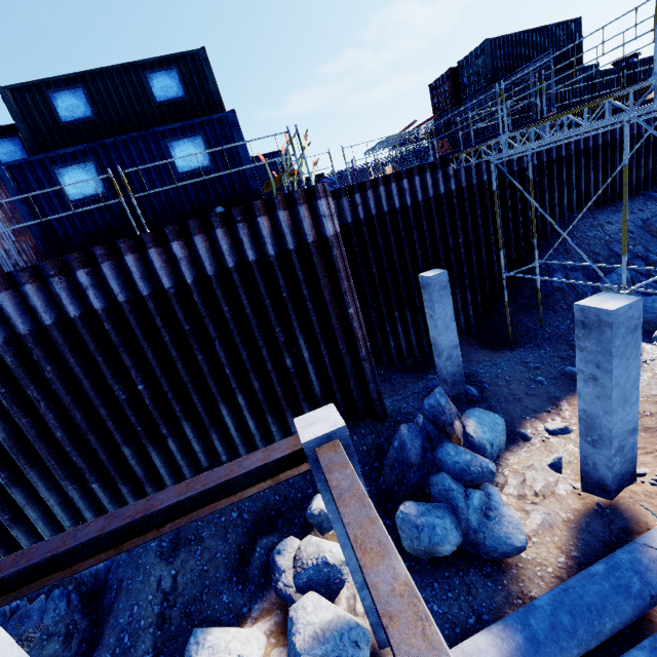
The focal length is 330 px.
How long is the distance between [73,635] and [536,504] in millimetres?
10258

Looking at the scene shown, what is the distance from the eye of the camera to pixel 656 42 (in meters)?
6.31

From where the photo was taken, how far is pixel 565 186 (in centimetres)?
1442

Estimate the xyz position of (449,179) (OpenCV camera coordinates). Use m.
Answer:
(4.75, -5.88, 12.94)

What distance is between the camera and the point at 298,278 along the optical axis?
827 cm

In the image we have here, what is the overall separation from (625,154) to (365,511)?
940 centimetres

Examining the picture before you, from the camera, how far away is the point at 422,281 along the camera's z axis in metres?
10.1

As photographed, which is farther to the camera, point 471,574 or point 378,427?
point 378,427

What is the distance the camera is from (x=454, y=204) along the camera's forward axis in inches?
521

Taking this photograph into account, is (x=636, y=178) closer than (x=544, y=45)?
Yes

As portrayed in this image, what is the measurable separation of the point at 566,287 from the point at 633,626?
12218mm

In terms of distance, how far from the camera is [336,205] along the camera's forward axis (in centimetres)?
1209

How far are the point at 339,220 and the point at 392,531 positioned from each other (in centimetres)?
992

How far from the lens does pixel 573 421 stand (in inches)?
349

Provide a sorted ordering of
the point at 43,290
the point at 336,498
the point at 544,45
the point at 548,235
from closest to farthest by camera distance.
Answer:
the point at 336,498 < the point at 43,290 < the point at 548,235 < the point at 544,45

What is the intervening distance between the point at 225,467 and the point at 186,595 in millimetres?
5132

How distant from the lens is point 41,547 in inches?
153

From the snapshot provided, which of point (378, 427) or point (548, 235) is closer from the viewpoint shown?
point (378, 427)

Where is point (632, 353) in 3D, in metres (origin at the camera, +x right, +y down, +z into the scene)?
(4.93, 0.41, 5.32)

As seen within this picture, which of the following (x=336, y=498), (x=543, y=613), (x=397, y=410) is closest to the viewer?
(x=336, y=498)

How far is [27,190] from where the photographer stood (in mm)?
8344

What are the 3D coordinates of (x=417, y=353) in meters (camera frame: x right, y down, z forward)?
(3.93, 1.11, 14.52)

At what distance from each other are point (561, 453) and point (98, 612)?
11.4 m
